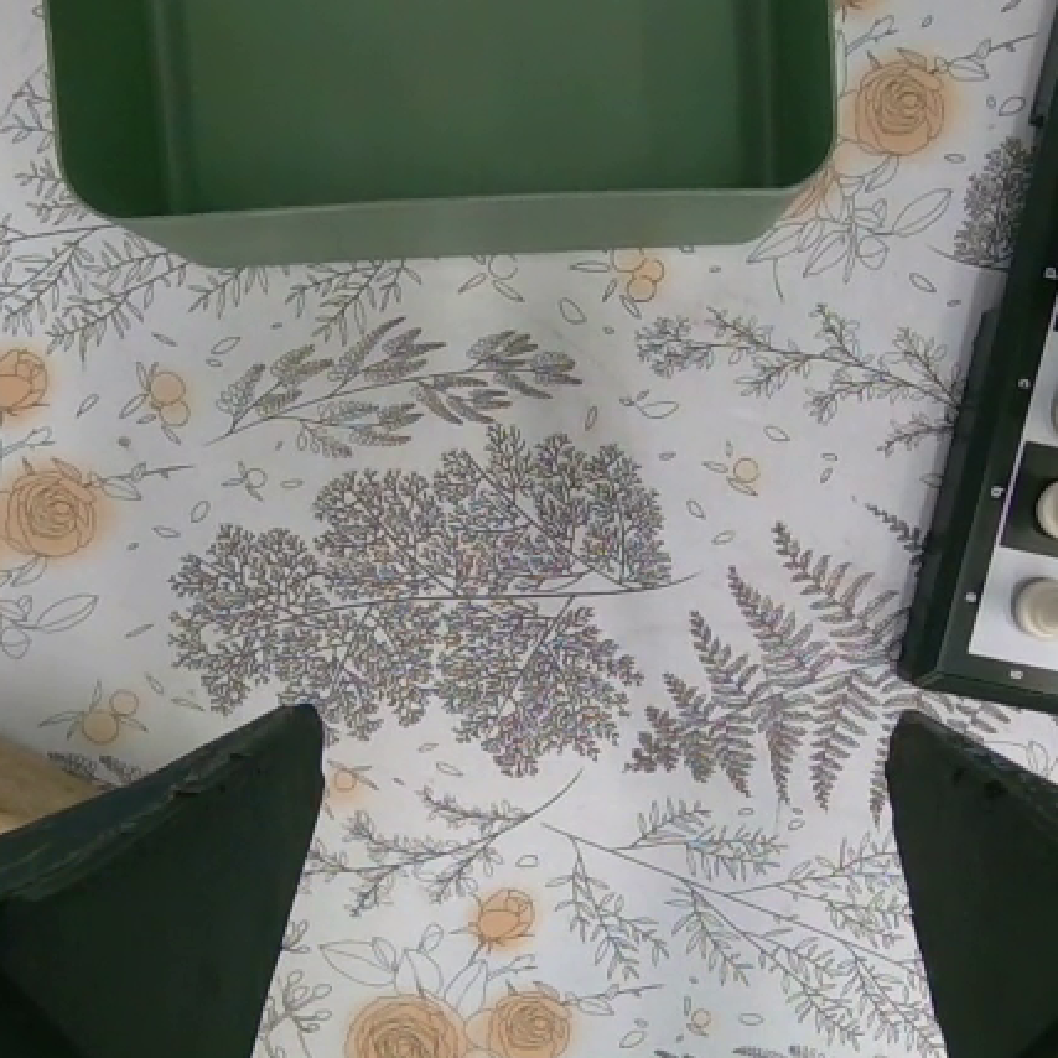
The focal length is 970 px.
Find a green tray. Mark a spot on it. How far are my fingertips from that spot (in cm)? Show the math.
Where the fingertips would meet: at (598, 729), depth ≈ 14.9 cm
Green tray: at (241, 130), depth ≈ 27.6 cm
Forward = object depth − fingertip depth = 27.6 − 14.9 = 12.7 cm
Right of the fingertips ≈ -10.5 cm
Down from the fingertips ≈ -15.6 cm
Total distance = √(forward² + right² + down²) = √(12.7² + (-10.5)² + (-15.6)²) = 22.7 cm
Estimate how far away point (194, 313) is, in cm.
28.4
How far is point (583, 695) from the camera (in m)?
0.303
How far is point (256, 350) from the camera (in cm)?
28.6
